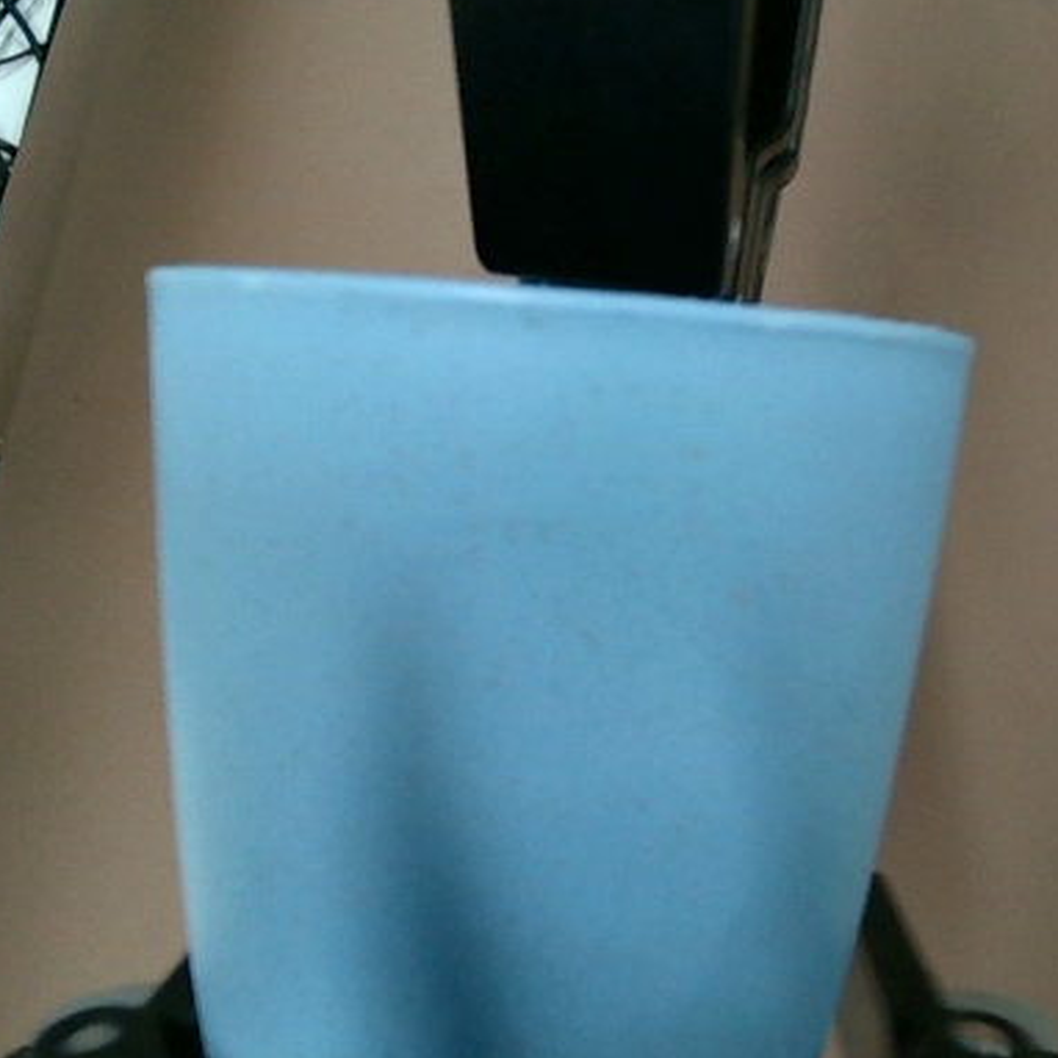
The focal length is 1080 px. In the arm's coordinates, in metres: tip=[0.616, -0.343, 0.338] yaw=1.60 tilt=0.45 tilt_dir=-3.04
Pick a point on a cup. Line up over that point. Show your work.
Cup: pixel (549, 707)
Where the gripper would land: (572, 905)
Error right in the picture ≈ 0.006 m (as if seen from straight overhead; perspective puts the point's pixel left of the landing spot)
Error up in the picture ≈ 0.016 m
Picture right, in the arm's axes = (cos(yaw), sin(yaw)) = (cos(1.60), sin(1.60)) = (-0.029, 1.000)
Picture up, in the arm's axes = (-sin(yaw), cos(yaw)) = (-1.000, -0.029)
Move = error right × picture right + error up × picture up = 0.006 × (-0.029, 1.000) + 0.016 × (-1.000, -0.029) = (-0.016, 0.006) m
Target = tip + move = (0.616, -0.343) + (-0.016, 0.006) = (0.600, -0.337) m
Length of the move = √((-0.016)² + 0.006²) = 0.017 m
Lined up before moving (within 0.02 m)? 0.017 < 0.02, so yes
